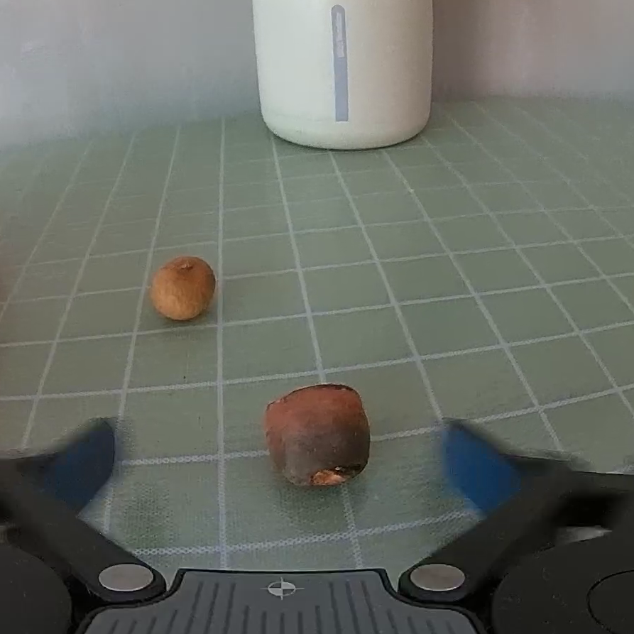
Input: Quick check: how far is the dark brown fruit at x=319, y=426 from the tan round fruit at x=182, y=291 in metres? Tell me briefly.
Output: 0.094 metres
Input: Planning a pinch grasp on the tan round fruit at x=182, y=291: how wide is it in metres? Tell me briefly.
Output: About 0.026 metres, judging by the image.
Input: For my depth test, please say which of the dark brown fruit at x=319, y=426 and the tan round fruit at x=182, y=291 is the farther object. Tell me briefly.
Output: The more distant is the tan round fruit.
